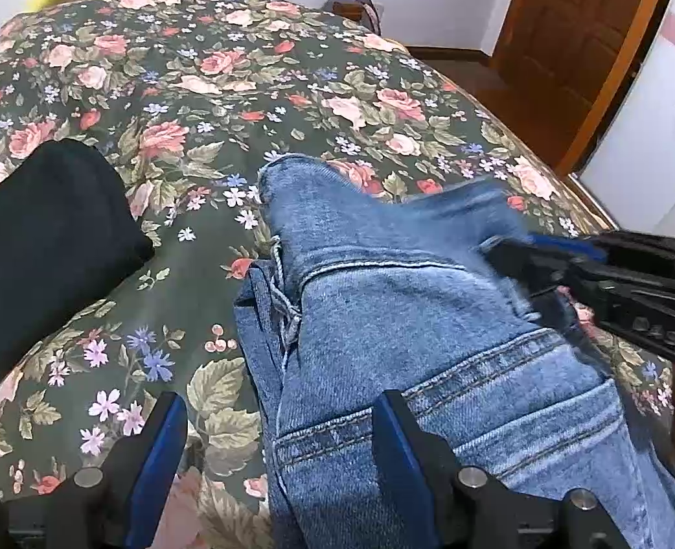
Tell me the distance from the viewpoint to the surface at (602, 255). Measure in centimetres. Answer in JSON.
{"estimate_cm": 18.1}
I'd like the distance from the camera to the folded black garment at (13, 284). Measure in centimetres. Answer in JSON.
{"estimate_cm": 19.6}
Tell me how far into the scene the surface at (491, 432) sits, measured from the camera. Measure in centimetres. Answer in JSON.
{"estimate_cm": 12.0}
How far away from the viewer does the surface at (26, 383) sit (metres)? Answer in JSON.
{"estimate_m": 0.149}
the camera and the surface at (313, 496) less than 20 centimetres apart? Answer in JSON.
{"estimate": true}
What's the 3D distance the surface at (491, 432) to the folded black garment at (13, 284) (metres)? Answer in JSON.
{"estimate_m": 0.277}
